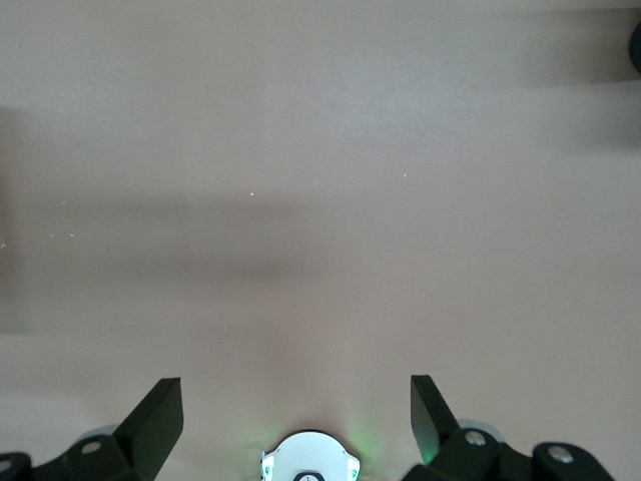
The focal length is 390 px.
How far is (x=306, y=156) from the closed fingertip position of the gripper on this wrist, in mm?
493

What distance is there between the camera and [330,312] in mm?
681

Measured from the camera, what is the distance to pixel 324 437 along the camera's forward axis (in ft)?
2.396

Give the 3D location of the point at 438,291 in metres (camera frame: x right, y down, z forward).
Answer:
(0.199, 0.085, 0.670)

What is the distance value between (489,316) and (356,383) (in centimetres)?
26.8

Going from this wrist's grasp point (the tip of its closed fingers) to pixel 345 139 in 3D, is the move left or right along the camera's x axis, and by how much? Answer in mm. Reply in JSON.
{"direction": "right", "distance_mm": 46}

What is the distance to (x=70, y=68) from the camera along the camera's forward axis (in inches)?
23.08

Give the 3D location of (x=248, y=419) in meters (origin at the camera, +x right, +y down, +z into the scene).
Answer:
(-0.142, 0.339, 0.738)

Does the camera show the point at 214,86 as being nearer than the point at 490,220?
Yes

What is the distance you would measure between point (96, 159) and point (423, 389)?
65.0cm

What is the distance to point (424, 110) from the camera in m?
0.597

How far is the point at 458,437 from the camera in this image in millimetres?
107

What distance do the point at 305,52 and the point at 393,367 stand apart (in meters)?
0.550

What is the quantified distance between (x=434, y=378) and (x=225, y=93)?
60.7 cm

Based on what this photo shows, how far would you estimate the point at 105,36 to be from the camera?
1.886 ft

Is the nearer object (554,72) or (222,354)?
(554,72)

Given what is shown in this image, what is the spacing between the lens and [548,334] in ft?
2.255

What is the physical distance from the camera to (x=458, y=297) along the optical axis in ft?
2.205

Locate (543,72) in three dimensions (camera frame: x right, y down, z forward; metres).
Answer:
(0.334, -0.257, 0.581)

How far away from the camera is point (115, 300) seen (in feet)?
2.230

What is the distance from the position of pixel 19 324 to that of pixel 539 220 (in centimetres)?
92.6

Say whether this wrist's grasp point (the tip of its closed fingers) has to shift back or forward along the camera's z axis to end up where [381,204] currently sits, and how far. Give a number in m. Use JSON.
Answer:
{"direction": "forward", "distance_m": 0.470}

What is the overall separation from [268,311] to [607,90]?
2.111 feet

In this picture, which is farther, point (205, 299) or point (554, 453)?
point (205, 299)

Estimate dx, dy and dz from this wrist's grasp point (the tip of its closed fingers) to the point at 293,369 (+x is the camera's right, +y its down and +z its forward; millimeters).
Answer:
(-42, 173, 546)
